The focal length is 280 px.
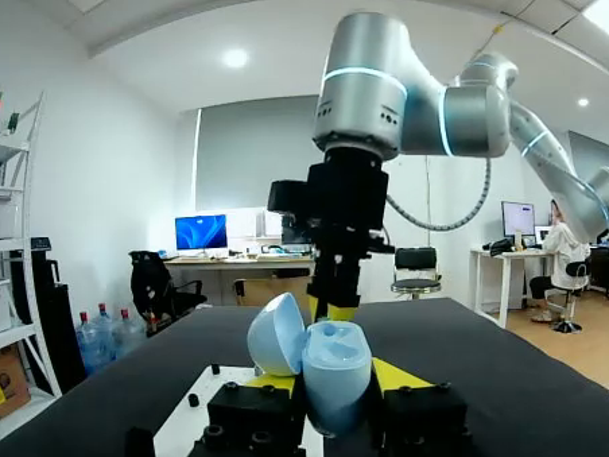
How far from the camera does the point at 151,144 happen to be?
261.0 centimetres

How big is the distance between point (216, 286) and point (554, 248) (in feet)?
10.004

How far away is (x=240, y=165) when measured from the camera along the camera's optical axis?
288.3 centimetres

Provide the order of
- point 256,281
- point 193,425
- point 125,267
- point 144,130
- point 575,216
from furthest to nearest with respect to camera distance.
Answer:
point 144,130
point 125,267
point 256,281
point 575,216
point 193,425

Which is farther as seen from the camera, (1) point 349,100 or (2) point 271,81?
(2) point 271,81

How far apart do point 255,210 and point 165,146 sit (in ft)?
4.350

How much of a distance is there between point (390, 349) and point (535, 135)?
559mm

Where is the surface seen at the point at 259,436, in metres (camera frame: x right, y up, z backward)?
(-0.014, -0.056, -0.062)

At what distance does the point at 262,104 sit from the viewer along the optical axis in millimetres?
2904

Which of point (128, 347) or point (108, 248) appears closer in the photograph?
point (128, 347)

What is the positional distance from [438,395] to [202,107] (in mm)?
3484

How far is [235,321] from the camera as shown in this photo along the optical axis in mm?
584

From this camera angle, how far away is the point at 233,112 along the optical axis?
115.80 inches

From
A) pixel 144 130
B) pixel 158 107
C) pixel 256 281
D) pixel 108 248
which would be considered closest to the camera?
pixel 256 281

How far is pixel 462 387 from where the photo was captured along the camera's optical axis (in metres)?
0.254

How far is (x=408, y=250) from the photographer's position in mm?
1970

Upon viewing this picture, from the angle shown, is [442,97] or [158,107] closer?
[442,97]

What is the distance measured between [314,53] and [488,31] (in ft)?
4.765

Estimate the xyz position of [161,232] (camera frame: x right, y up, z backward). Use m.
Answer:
(-1.540, -0.015, -2.770)

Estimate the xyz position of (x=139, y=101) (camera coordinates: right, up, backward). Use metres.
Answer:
(-1.707, 1.314, -2.341)

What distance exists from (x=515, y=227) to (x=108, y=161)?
3783mm

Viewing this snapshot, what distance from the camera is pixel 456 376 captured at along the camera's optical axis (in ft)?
0.921

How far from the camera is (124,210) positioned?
223.5 cm
